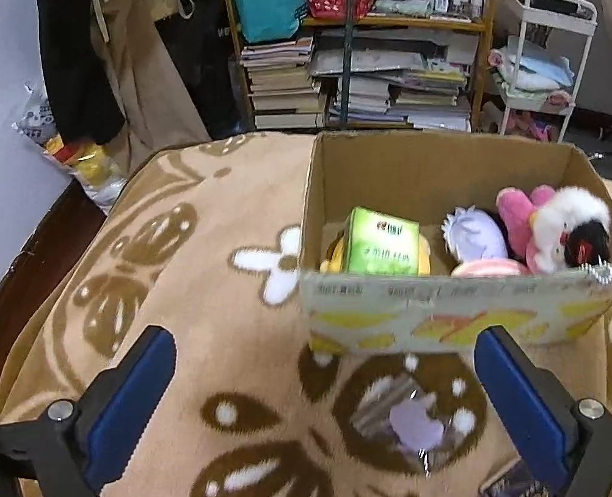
how far point (353, 52) from point (298, 201)
Answer in centimetres. Reply in plain English.
Answer:
Point (353, 52) and point (298, 201) are 73.2 centimeters apart.
If I'm looking through this camera, how far away is point (372, 362), in centimetres? Reply in plain English.
Answer:
Relative to the camera, point (372, 362) sits at a depth of 28.6 centimeters.
Figure out whether point (376, 318) or point (54, 117) is nearer the camera. Reply in plain English.
Answer:
Comparing how far point (54, 117) and point (376, 318) are from the camera, the nearer is point (376, 318).
What's the 3D distance point (233, 325) to point (372, 362), in centimetres? Reply in plain English.
Answer:
The direct distance between point (233, 325) and point (372, 362) works out to 12.0 centimeters.
How far off is point (242, 44) from point (54, 117), in centimetres? Reply in plain English.
Answer:
The straight-line distance between point (54, 117) and point (242, 44) is 54.6 centimeters.
how about point (242, 44), is it farther than 42 centimeters from the camera
Answer:
yes
How much distance separates the camera from point (298, 201), in centimetres? Reply in plain English.
Answer:
The distance between the camera and point (298, 201) comes out to 40.9 centimeters.
